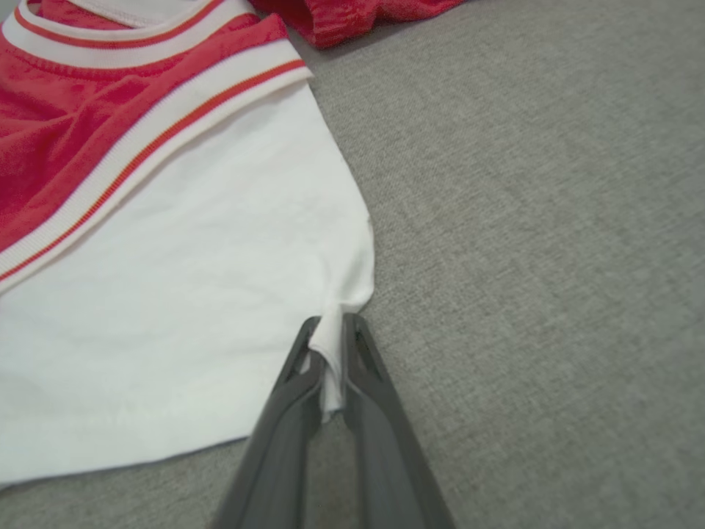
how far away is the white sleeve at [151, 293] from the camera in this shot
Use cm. 9.8 cm
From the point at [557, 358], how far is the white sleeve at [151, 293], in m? 0.107 m
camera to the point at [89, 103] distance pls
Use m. 0.123 m
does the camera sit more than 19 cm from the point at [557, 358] No
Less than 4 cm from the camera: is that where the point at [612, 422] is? No
